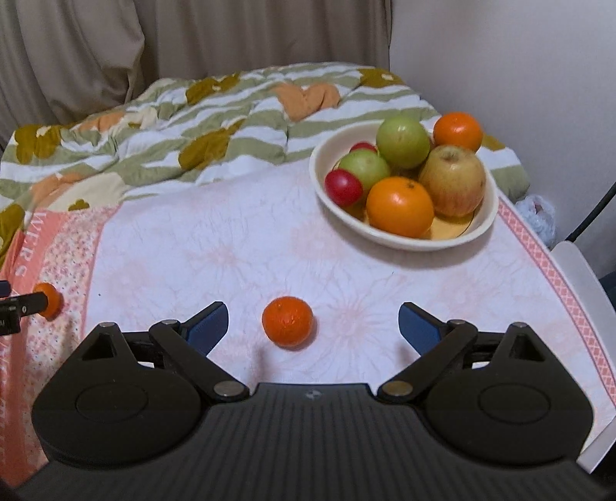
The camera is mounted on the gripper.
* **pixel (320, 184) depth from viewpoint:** 26.8 cm.
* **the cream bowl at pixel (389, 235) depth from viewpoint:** 21.9 cm.
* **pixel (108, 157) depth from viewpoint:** 70.1 cm.
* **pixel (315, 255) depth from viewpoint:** 25.3 cm.
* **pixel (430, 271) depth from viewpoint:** 23.7 cm.
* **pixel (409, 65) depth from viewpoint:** 103.5 cm.
